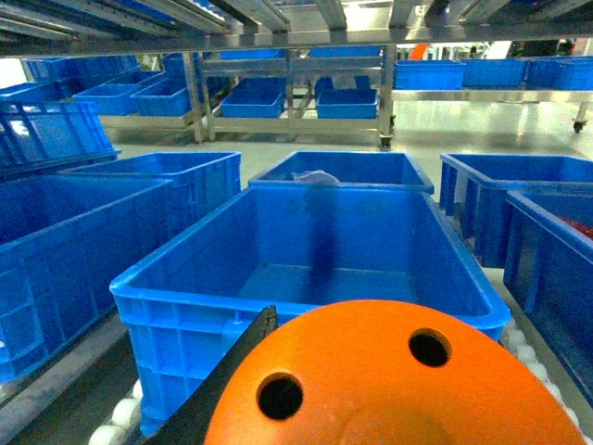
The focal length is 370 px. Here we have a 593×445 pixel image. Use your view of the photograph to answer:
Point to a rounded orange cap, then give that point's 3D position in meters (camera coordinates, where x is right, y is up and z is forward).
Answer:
(388, 381), at (0.015, -0.027, 0.066)

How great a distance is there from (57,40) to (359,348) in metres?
1.331

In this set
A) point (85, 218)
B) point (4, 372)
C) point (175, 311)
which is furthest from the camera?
point (85, 218)

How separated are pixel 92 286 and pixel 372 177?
789 mm

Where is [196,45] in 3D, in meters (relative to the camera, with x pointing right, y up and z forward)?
(-0.288, 0.498, 0.991)

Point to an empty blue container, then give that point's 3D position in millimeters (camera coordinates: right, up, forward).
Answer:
[185,298], at (-94, -54, 293)

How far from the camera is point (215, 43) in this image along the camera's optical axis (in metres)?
0.981

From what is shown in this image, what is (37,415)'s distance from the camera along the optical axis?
372mm

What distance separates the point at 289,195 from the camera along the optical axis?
68.2cm

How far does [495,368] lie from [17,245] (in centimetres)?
49.5

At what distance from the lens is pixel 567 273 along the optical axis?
1.510 ft

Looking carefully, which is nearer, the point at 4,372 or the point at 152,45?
the point at 4,372

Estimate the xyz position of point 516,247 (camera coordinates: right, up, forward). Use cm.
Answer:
(35.7, -3.0, 61.7)

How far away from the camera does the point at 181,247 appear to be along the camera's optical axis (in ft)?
1.364

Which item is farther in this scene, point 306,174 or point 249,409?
point 306,174

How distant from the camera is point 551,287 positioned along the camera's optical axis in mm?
504

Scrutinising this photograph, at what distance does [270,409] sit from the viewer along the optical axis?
6.8 cm

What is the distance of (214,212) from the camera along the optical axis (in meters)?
0.525

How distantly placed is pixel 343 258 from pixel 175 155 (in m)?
0.742
